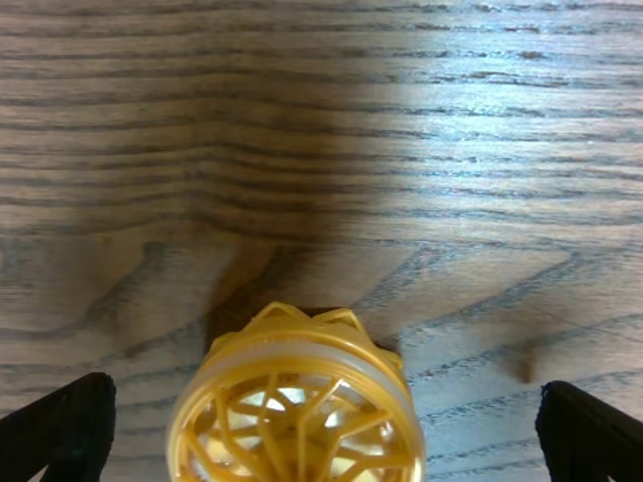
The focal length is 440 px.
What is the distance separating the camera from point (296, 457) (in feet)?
0.261

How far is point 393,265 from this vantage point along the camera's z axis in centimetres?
9.8

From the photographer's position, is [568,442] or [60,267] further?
[60,267]

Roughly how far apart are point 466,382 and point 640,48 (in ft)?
0.262

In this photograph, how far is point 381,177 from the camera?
0.093 metres

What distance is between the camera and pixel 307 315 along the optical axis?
10.2 centimetres

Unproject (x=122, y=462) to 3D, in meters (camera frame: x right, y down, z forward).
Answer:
(-0.054, 0.060, 0.117)

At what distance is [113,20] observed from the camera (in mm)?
88

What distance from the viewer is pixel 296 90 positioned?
0.089m

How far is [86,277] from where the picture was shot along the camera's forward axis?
103mm

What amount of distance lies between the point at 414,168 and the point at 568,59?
0.119 ft

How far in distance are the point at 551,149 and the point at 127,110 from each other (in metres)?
0.089

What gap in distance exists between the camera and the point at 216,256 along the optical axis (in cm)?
10.0

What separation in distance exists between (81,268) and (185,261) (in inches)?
1.00

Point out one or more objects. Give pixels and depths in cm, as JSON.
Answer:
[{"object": "ball", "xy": [295, 410], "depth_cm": 8.1}]

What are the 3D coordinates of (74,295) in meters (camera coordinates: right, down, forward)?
(-0.059, 0.013, 0.105)
